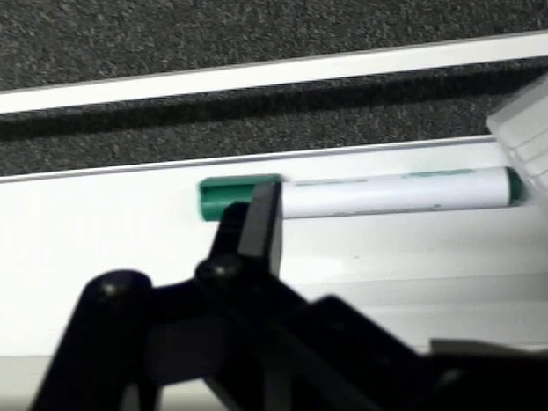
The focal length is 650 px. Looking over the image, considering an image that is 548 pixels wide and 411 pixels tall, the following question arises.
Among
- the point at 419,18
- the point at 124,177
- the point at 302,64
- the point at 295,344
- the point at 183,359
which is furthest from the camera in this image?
the point at 419,18

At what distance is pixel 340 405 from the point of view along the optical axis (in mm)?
86

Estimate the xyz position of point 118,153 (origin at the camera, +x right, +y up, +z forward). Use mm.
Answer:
(-269, 91, 1133)

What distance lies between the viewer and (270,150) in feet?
3.562

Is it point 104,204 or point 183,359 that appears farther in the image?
point 104,204

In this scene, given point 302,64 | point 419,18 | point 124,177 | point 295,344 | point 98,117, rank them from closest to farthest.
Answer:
point 295,344
point 124,177
point 302,64
point 419,18
point 98,117

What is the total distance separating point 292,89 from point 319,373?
963mm

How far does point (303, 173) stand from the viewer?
0.293m

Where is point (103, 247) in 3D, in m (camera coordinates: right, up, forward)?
(-0.085, -0.021, 0.328)

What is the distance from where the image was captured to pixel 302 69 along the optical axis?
2.569 feet

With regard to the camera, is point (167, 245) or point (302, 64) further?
point (302, 64)

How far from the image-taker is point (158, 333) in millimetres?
111

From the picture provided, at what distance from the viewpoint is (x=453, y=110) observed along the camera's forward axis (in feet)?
3.257

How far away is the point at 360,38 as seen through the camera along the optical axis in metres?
0.973

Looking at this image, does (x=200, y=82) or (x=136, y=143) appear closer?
(x=200, y=82)

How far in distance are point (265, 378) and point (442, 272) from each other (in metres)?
0.212

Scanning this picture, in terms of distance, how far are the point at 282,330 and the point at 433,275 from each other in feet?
0.721

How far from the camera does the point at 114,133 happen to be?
1.114 m

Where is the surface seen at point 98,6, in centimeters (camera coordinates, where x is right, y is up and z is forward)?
(-27.7, 31.5, 102.5)

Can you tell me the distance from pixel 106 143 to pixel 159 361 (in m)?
1.053

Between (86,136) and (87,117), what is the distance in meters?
0.036

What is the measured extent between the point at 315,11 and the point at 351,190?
0.739 metres

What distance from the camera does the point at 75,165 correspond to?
1155 mm
